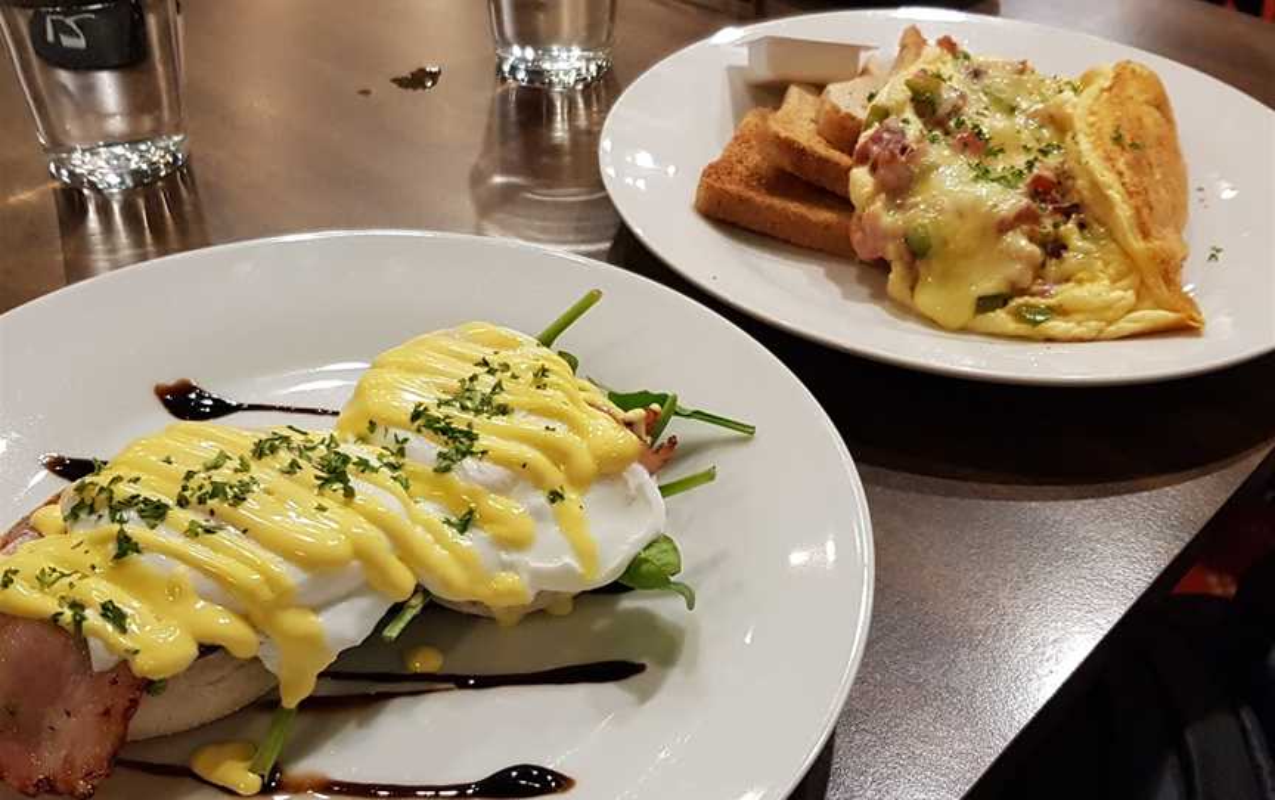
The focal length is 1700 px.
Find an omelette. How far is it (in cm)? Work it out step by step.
Pixel: (1023, 197)
Endpoints: (864, 132), (1182, 259)
Size in pixels = √((1182 - 864)² + (259 - 132)²) = 342 px
Physical size ≈ 14.9 cm
Depth = focal length × physical size / size in pixels = 1700 × 14.9 / 342 = 74.1 cm
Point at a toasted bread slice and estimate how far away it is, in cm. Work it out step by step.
Pixel: (771, 195)
Endpoints: (717, 160), (853, 251)
Size in pixels = √((853 - 717)² + (251 - 160)²) = 164 px
Physical size ≈ 7.3 cm
Depth = focal length × physical size / size in pixels = 1700 × 7.3 / 164 = 75.7 cm
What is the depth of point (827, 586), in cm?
56.1
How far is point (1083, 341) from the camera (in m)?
0.69
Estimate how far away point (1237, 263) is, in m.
0.74
